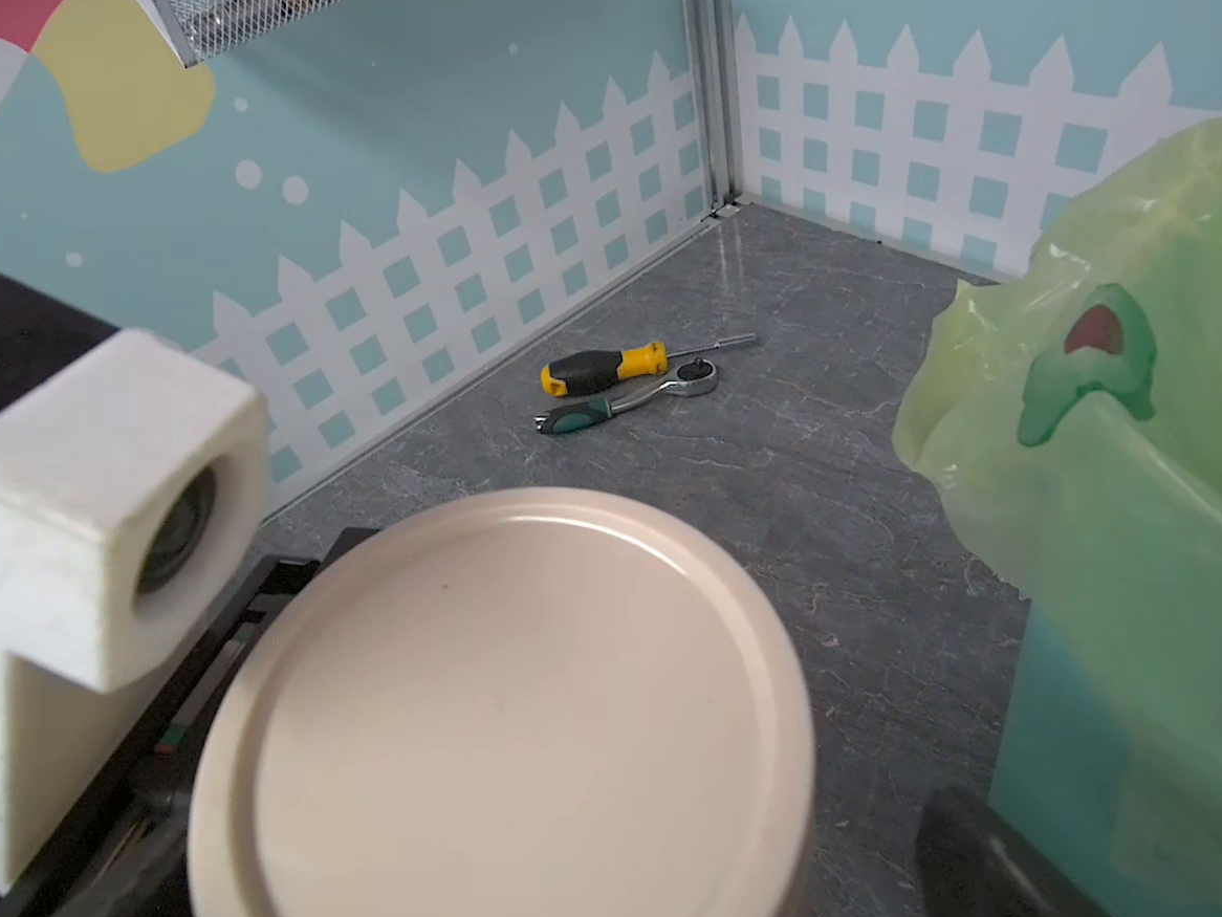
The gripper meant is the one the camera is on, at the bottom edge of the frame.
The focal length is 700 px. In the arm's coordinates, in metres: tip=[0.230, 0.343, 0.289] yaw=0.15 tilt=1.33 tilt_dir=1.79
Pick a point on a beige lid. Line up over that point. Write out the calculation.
Beige lid: at (500, 814)
Spot straight below the gripper: (561, 866)
Gap right in the picture ≈ -0.004 m
Gap up in the picture ≈ 0.001 m
Picture right, in the arm's axes = (cos(yaw), sin(yaw)) = (cos(0.15), sin(0.15)) = (0.989, 0.149)
Picture up, in the arm's axes = (-sin(yaw), cos(yaw)) = (-0.149, 0.989)
Move = gap right × picture right + gap up × picture up = -0.004 × (0.989, 0.149) + 0.001 × (-0.149, 0.989) = (-0.004, 0.000) m
Target = tip + move = (0.230, 0.343) + (-0.004, 0.000) = (0.226, 0.343) m
Length of the move = √((-0.004)² + 0.000²) = 0.004 m
Lined up to begin with (within 0.02 m)? 0.004 < 0.02, so yes
